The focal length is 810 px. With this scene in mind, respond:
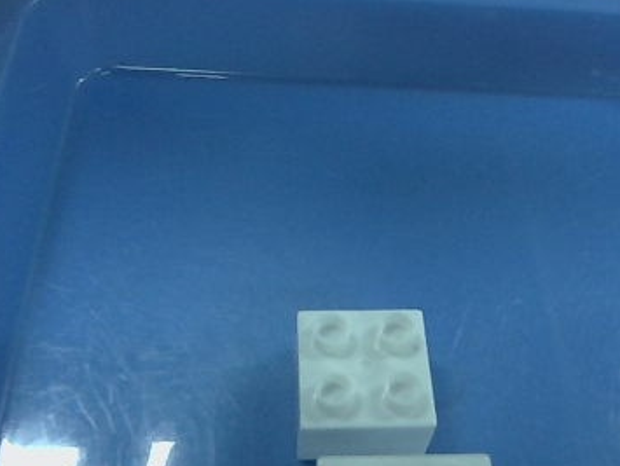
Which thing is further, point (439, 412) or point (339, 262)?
point (339, 262)

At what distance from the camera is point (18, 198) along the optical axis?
233 millimetres

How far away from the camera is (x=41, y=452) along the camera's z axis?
19.8 cm

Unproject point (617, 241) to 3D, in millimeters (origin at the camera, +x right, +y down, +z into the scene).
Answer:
(96, 3, 247)

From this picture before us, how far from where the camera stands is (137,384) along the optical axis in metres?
0.21

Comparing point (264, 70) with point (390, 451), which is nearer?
point (390, 451)

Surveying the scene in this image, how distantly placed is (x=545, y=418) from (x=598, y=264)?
0.06 metres

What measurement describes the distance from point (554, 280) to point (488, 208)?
0.03 metres

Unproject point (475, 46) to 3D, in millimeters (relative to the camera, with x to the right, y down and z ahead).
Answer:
(57, -64, 275)

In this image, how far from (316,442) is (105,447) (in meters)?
0.05

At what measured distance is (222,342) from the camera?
8.61 inches

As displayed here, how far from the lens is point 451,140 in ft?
0.88

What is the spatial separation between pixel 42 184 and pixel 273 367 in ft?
0.30

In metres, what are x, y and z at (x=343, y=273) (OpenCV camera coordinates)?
(0.010, 0.012, 0.234)

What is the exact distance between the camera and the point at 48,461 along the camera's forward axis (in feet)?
0.65

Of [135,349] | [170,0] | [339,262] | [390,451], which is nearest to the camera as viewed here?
[390,451]

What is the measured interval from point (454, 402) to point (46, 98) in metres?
0.15

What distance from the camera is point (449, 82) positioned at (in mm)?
282

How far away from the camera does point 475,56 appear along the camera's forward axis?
277 millimetres

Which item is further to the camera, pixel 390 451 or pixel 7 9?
pixel 7 9

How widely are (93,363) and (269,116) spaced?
103mm

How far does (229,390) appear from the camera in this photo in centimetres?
21.1

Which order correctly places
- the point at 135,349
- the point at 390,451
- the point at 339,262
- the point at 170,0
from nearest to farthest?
the point at 390,451 < the point at 135,349 < the point at 339,262 < the point at 170,0
